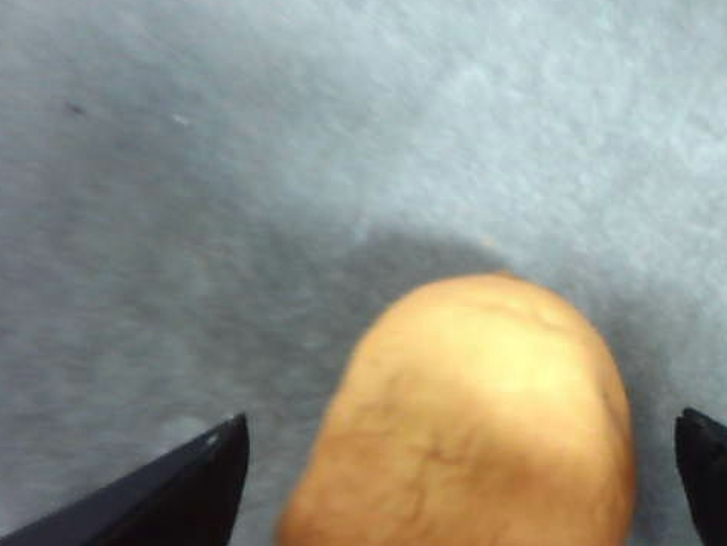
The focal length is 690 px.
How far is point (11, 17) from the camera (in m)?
0.200
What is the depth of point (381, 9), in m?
0.188
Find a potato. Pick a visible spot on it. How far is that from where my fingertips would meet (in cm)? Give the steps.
Where the fingertips would meet: pixel (463, 435), depth ≈ 13.3 cm
Potato: pixel (468, 479), depth ≈ 11.2 cm
Forward = object depth - fingertip depth = 11.2 - 13.3 = -2.1 cm
Right of the fingertips ≈ 0.1 cm
Down from the fingertips ≈ 0.3 cm
Straight-line distance = √(forward² + right² + down²) = √((-2.1)² + 0.1² + 0.3²) = 2.1 cm
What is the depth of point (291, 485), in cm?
17.1
